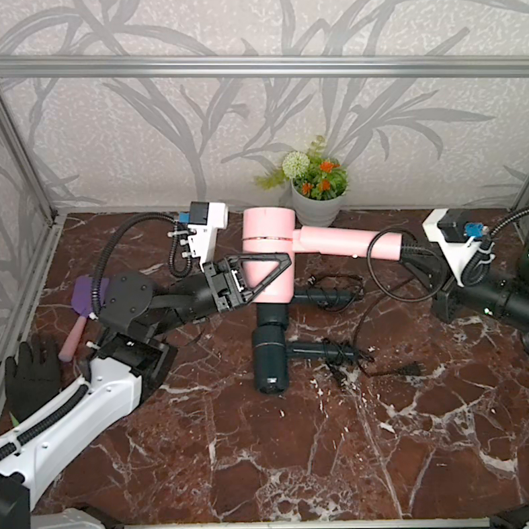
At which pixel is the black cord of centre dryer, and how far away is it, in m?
(312, 277), 1.081 m
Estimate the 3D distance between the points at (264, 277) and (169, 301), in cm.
11.8
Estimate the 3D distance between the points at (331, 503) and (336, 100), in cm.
77.3
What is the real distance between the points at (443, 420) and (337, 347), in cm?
22.8
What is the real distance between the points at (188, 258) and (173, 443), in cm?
40.5
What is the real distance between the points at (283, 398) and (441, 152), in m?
0.67
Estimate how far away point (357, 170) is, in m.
1.19
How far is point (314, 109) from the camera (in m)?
1.06
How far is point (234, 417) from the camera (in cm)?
90.2
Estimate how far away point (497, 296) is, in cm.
57.2
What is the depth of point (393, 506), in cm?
80.6
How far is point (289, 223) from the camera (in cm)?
62.7
